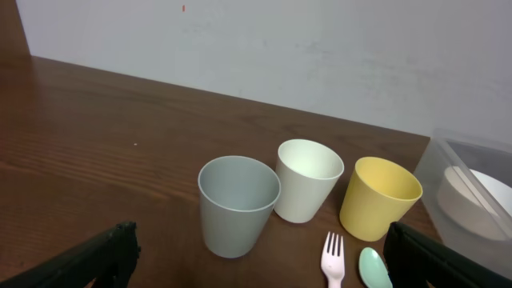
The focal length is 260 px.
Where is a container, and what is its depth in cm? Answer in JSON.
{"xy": [462, 173], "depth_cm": 32.1}
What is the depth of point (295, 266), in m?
0.271
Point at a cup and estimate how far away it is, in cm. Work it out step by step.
Location: (238, 183)
Endpoints: (237, 156), (244, 253)
Size in pixels = sqrt((244 - 237)**2 + (253 - 156)**2) = 97 px
Physical size ~ 9.9 cm
Distance = focal length * physical size / size in pixels = 260 * 9.9 / 97 = 26.5 cm
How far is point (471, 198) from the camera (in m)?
0.301
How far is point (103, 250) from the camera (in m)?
0.076
